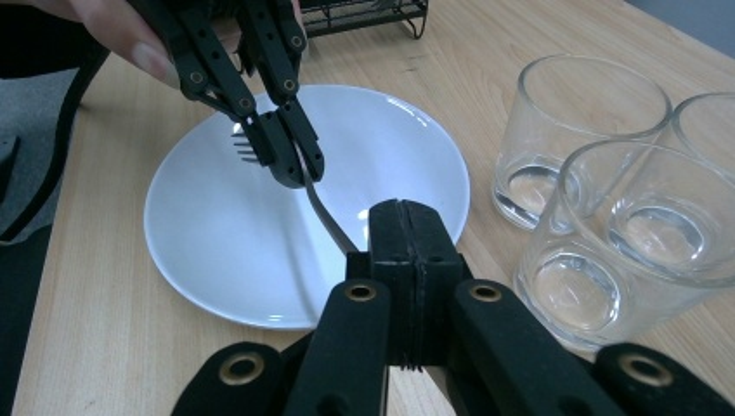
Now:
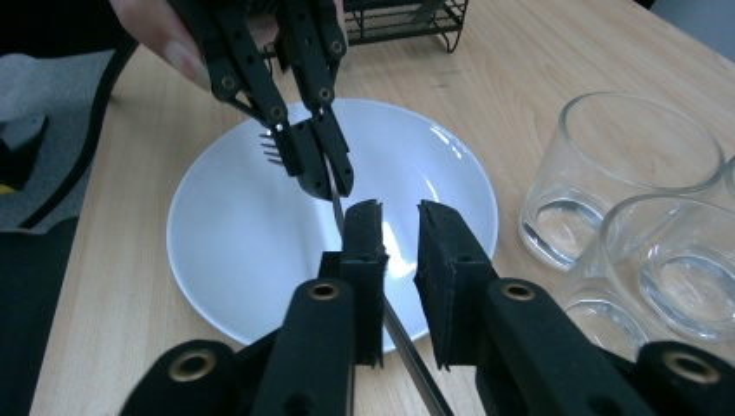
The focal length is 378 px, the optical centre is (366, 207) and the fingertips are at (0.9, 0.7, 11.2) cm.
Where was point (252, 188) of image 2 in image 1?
[225, 177]
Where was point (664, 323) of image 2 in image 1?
[633, 271]
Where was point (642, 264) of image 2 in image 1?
[608, 219]
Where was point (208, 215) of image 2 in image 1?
[185, 205]
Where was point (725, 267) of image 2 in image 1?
[683, 214]
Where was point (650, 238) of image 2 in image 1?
[611, 191]
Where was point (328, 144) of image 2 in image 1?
[297, 131]
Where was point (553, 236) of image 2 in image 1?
[525, 200]
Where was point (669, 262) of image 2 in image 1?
[633, 216]
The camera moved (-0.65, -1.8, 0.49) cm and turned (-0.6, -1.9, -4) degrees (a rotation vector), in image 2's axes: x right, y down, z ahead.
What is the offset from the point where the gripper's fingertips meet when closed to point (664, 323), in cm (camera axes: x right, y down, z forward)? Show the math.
Match in image 1: (633, 271)
Lens distortion: small
With the camera's turn undone = (633, 271) rotated by (0.6, 1.9, 4) degrees = (647, 288)
Parallax in y = 288 - 323 = -35 px
Pixels from centre = 288 - 207 = 81 px
Depth = (focal length * move down - pixels from centre * move ahead) / parallax = (378 * (-1.8) - 81 * 0.49) / (-35) = (-680.4 - 39.69) / (-35) = -720.09 / (-35) = 20.6 cm
Right of the camera ≈ 16.5 cm
Down from the camera ≈ 6.4 cm
Offset = (right, down, depth) - fingertips = (16.5, 6.4, 20.6) - (0.9, 0.7, 11.2) = (15.6, 5.7, 9.4) cm
Between the fingers? no
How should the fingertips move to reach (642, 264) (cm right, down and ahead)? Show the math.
Match in image 1: (608, 219)
Lens distortion: small
With the camera's turn undone = (608, 219) rotated by (0.6, 1.9, 4) degrees = (625, 233)
Parallax in y = 233 - 264 = -31 px
Pixels from centre = 233 - 207 = 26 px
Depth = (focal length * move down - pixels from centre * move ahead) / parallax = (378 * (-1.8) - 26 * 0.49) / (-31) = (-680.4 - 12.74) / (-31) = -693.14 / (-31) = 22.4 cm
Right of the camera ≈ 16.6 cm
Down from the camera ≈ 3.4 cm
Offset = (right, down, depth) - fingertips = (16.6, 3.4, 22.4) - (0.9, 0.7, 11.2) = (15.7, 2.7, 11.2) cm
Between the fingers? no
